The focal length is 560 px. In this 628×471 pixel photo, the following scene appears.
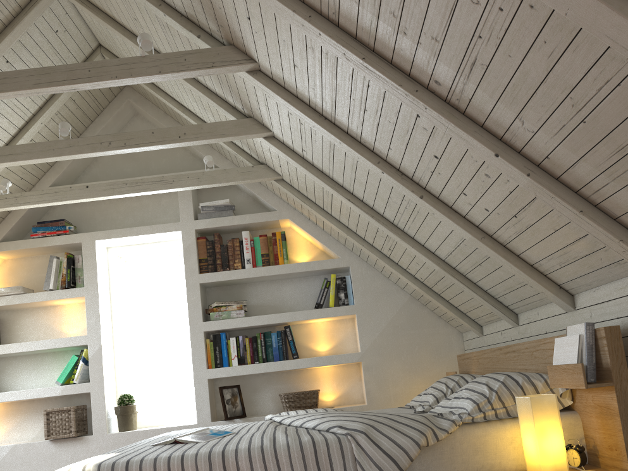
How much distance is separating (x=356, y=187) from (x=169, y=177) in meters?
1.31

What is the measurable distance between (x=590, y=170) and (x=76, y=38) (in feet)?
10.3

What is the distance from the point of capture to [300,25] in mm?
1701

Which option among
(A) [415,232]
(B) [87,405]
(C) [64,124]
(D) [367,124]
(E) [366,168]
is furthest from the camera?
(B) [87,405]

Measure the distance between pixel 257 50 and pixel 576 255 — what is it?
1.34m

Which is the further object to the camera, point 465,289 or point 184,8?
point 465,289

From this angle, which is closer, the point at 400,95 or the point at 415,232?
the point at 400,95

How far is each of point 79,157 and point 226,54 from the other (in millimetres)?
1065

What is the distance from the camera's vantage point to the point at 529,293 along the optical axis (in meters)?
2.31

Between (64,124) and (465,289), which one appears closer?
(465,289)

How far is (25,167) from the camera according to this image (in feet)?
12.5

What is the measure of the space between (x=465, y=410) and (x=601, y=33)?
1.42 meters

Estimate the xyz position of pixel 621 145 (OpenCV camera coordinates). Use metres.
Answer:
(0.68, -0.19, 1.26)

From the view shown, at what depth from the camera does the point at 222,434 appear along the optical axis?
7.08ft

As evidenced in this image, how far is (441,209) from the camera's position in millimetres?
2135

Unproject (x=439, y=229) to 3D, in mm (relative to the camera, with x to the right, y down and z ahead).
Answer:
(536, -22, 2404)

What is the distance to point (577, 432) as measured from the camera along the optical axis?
1793mm

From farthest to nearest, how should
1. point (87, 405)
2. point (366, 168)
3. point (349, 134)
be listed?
point (87, 405)
point (366, 168)
point (349, 134)

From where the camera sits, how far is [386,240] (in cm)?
306

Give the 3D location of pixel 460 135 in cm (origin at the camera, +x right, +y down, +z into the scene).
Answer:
(41, -27, 159)

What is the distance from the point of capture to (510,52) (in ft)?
4.15

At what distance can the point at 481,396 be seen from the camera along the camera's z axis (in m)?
1.94

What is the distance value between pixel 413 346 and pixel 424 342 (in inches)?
2.9
